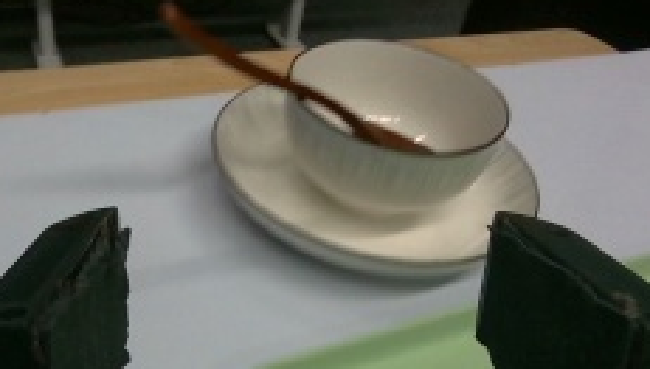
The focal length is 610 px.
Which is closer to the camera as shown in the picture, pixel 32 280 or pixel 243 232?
pixel 32 280

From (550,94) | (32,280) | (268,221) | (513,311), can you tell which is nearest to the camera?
(32,280)

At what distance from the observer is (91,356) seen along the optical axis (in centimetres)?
8.0

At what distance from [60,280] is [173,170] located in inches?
11.26

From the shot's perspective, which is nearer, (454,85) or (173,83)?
(454,85)

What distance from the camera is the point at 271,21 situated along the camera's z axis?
7.062 feet

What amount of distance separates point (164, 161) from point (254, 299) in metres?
0.118

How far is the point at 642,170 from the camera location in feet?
1.511

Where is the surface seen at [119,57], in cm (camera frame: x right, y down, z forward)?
(-60.5, -37.2, 176.9)

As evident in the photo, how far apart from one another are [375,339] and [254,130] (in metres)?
0.160

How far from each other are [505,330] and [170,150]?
0.301 m

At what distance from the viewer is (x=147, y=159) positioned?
1.178 feet

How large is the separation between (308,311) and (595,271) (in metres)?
0.212

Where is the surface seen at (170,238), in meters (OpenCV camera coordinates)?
(-0.080, 0.028, 0.308)

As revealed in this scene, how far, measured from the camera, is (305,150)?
307 mm

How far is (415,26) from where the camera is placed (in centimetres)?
236.4

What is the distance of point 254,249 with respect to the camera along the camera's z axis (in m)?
0.314

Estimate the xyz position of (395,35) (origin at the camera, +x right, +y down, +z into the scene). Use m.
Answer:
(0.240, -0.524, 2.262)

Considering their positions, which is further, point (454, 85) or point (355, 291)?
point (454, 85)

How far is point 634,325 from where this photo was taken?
0.242ft

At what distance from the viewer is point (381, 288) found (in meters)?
0.309

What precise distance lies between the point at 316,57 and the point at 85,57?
157.7 cm

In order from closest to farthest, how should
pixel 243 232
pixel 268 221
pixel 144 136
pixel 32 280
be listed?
pixel 32 280 → pixel 268 221 → pixel 243 232 → pixel 144 136
